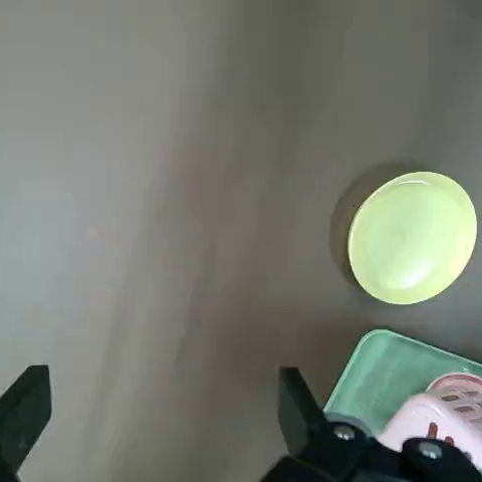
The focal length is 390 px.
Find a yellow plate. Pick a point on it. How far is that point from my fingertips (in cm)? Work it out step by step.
Where the fingertips would meet: pixel (166, 372), depth ≈ 15.6 cm
Yellow plate: pixel (412, 235), depth ≈ 54.2 cm
Forward = object depth − fingertip depth = 54.2 − 15.6 = 38.6 cm
Right of the fingertips ≈ 32.3 cm
Down from the fingertips ≈ -6.6 cm
Total distance = √(forward² + right² + down²) = √(38.6² + 32.3² + (-6.6)²) = 50.8 cm
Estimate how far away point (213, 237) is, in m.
0.517
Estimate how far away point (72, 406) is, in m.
0.553
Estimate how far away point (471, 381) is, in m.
0.508
